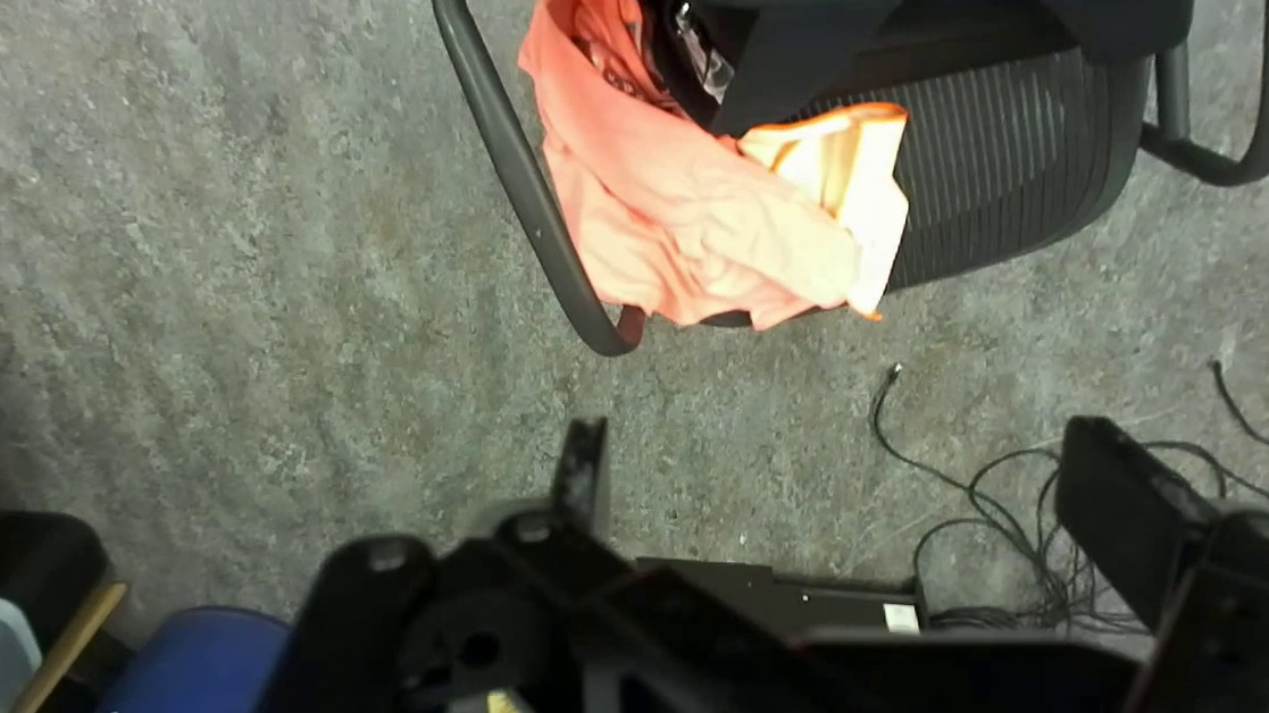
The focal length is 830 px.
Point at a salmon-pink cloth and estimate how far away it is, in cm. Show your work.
Position in the image: (706, 237)
Edge pixels: (525, 40), (780, 320)
Size in pixels = √((780 − 525)² + (320 − 40)²) = 379 px
Actual size ≈ 39.6 cm
Distance from the camera = focal length × actual size / size in pixels = 830 × 39.6 / 379 = 86.7 cm
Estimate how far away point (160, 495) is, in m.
1.840
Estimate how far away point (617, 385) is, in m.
1.602
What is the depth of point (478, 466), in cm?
173.4
